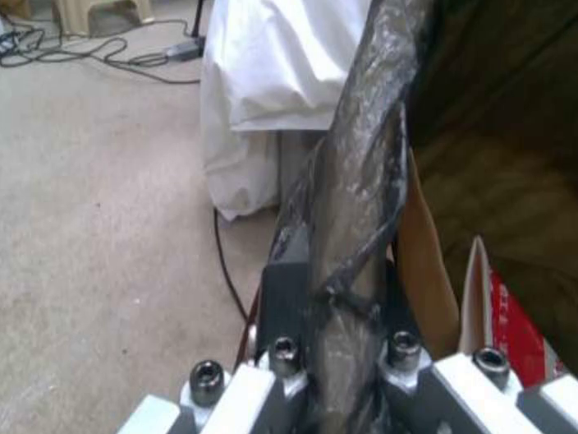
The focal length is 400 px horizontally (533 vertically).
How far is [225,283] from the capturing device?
0.67m

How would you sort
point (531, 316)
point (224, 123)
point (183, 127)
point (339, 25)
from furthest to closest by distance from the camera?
point (183, 127), point (224, 123), point (339, 25), point (531, 316)

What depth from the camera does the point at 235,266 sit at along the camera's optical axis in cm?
69.9

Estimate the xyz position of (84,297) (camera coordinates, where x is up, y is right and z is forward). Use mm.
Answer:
(-97, -331, 643)

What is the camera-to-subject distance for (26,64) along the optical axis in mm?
1347

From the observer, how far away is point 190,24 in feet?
5.47

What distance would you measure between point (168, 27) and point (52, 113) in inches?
25.74

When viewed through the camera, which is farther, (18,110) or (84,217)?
(18,110)

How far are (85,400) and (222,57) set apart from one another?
390 millimetres

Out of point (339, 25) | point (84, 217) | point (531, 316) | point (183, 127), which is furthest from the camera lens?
point (183, 127)

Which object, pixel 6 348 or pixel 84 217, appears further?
pixel 84 217

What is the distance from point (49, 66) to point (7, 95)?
7.72 inches

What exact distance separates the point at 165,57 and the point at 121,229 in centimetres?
76.7

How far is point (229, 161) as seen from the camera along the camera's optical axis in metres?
0.68

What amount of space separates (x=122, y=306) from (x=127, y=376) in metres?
0.11

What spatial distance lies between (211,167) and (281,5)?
259mm

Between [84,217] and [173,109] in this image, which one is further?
[173,109]

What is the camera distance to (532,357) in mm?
245

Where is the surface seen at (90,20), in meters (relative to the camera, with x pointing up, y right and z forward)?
(0.591, -0.795, 1.626)

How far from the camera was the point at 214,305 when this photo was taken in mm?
638

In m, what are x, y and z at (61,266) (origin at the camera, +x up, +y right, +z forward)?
(-0.065, -0.395, 0.691)

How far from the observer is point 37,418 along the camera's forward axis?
1.624 ft

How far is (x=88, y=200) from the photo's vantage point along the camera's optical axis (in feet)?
2.70
